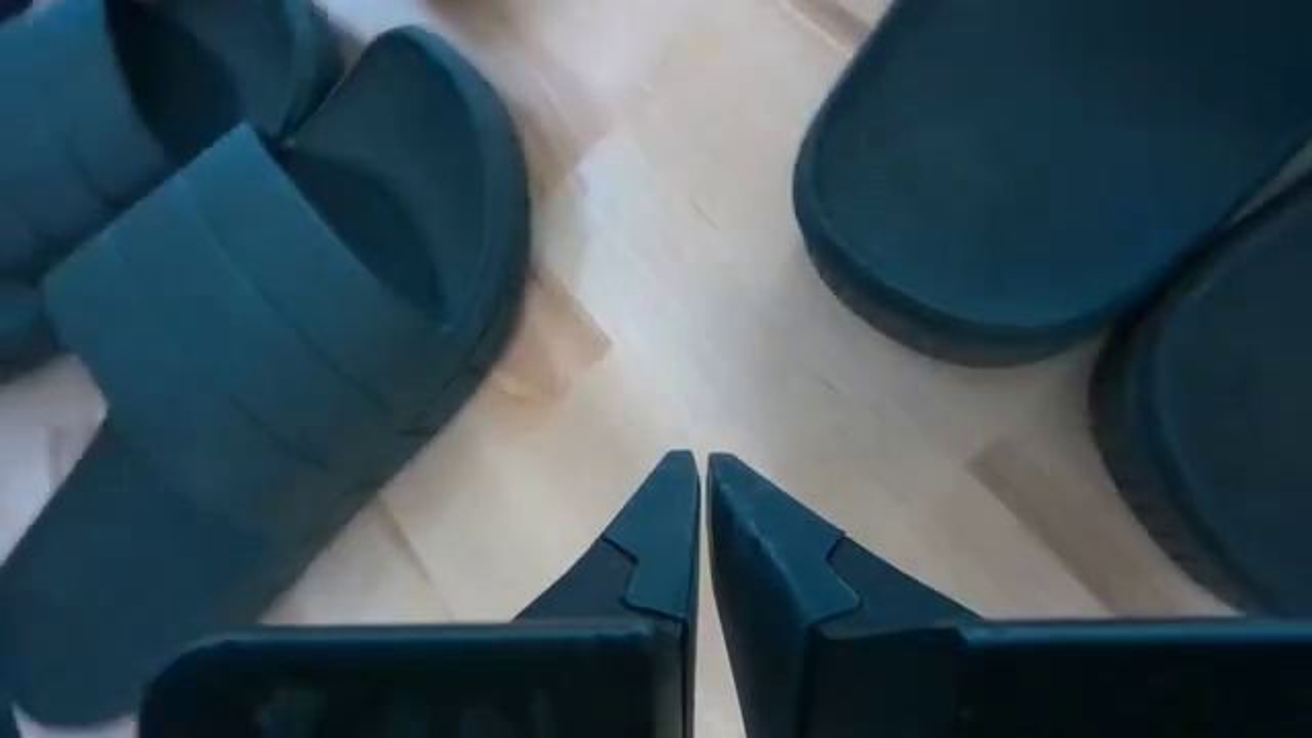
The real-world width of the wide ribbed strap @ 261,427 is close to 9.5 centimeters.
